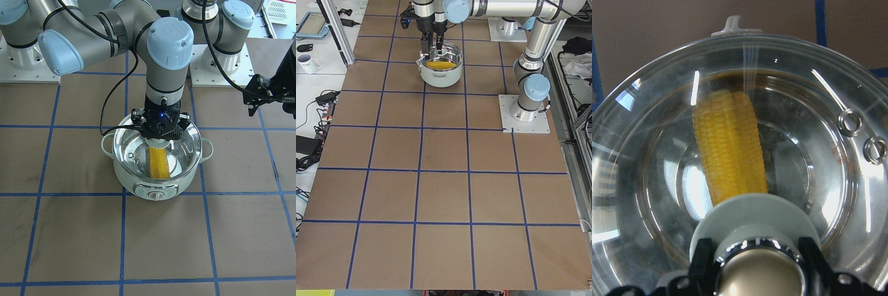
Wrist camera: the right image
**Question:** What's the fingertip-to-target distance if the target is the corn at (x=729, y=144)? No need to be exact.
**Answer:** 8 cm.

